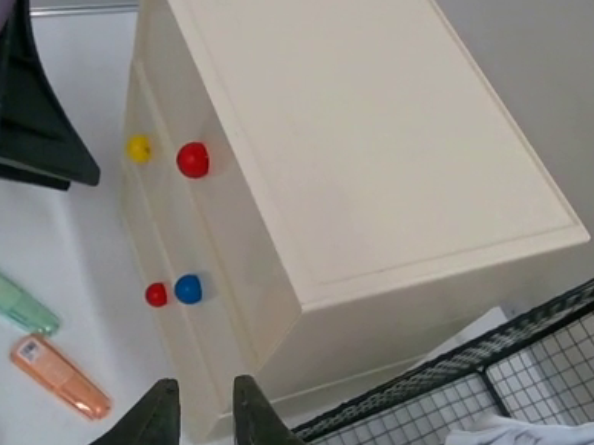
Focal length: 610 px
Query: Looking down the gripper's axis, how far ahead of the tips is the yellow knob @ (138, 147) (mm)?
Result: Roughly 266 mm ahead of the tips.
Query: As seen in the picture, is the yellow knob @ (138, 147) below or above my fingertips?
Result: In the picture, the yellow knob @ (138, 147) is above the fingertips.
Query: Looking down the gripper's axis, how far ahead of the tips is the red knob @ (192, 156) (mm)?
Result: Roughly 182 mm ahead of the tips.
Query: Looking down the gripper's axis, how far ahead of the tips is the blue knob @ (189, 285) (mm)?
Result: Roughly 170 mm ahead of the tips.
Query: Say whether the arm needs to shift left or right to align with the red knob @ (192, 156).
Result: Left!
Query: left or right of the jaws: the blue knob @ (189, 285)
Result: For the blue knob @ (189, 285), it's left.
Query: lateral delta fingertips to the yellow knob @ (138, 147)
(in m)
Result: About 0.054 m left.
